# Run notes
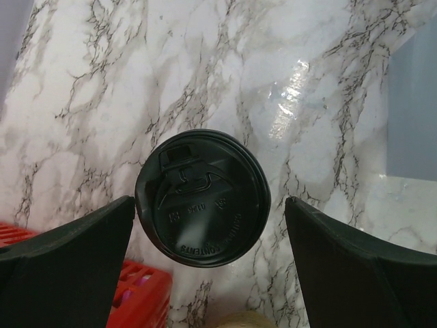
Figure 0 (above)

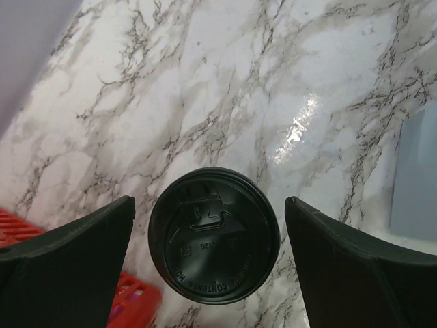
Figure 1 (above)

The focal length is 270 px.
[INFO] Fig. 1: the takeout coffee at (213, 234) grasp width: 86 mm.
